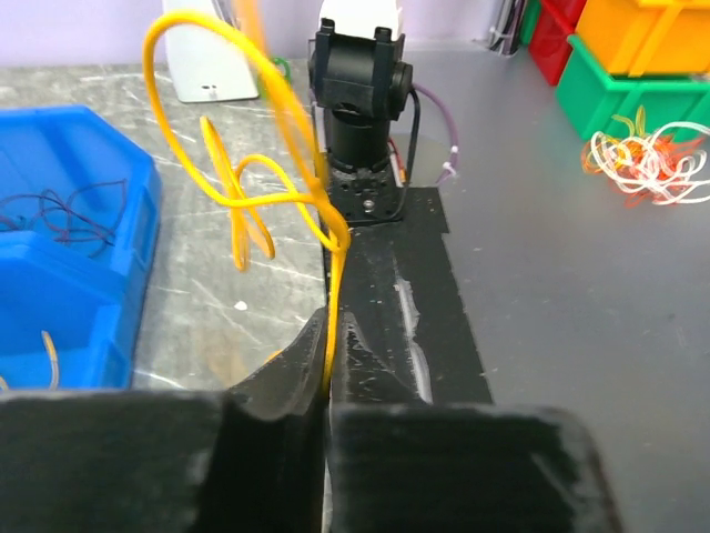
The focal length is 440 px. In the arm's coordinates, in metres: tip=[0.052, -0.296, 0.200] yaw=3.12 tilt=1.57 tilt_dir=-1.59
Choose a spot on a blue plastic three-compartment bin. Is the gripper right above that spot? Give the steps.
Blue plastic three-compartment bin: at (80, 189)
Going straight down, the gripper lands at: (341, 469)
Offset right in the picture ≈ -0.251 m
Offset up in the picture ≈ 0.227 m
Picture right, in the arm's axes = (cos(yaw), sin(yaw)) = (cos(3.12), sin(3.12)) = (-1.000, 0.022)
Picture up, in the arm's axes = (-sin(yaw), cos(yaw)) = (-0.022, -1.000)
Move = offset right · picture right + offset up · picture up = -0.251 · (-1.000, 0.022) + 0.227 · (-0.022, -1.000) = (0.246, -0.233) m
New position = tip + move = (0.052, -0.296) + (0.246, -0.233) = (0.298, -0.529) m
Distance to move = √(0.246² + (-0.233)²) = 0.339 m
Lined up (within 0.02 m)? 0.339 ≥ 0.02, so no
